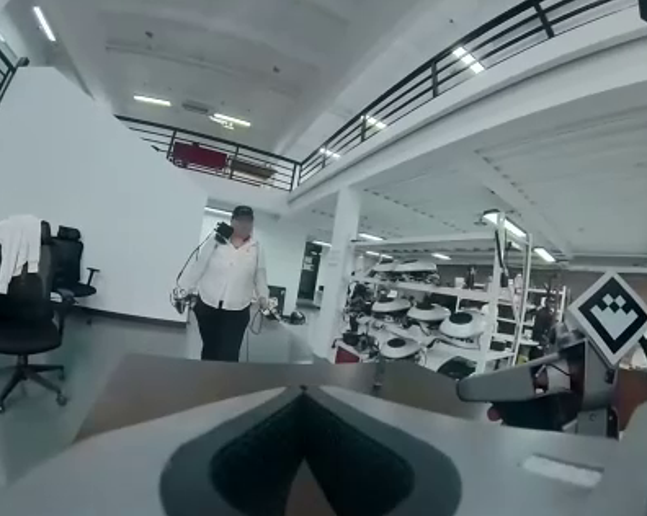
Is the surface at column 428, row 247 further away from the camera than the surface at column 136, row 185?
no

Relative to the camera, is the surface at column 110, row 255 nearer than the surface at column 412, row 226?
yes

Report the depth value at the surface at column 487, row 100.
1.62 m

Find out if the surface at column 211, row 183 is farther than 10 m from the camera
no

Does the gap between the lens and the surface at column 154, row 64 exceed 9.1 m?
no

